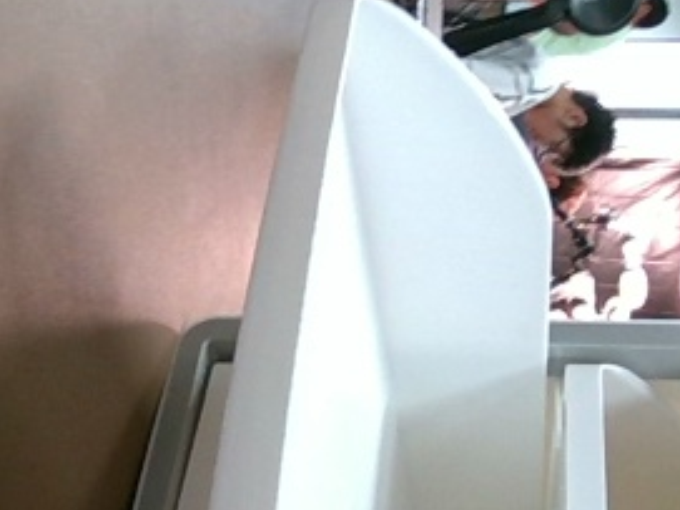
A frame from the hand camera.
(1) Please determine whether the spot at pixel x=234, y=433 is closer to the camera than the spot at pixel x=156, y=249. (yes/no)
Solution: Yes.
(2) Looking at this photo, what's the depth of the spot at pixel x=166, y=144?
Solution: 362 mm.
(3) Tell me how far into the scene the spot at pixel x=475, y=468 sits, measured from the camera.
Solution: 364 mm.
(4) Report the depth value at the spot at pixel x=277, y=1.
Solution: 518 mm.
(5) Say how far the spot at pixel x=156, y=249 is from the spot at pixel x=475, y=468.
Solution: 144 mm.
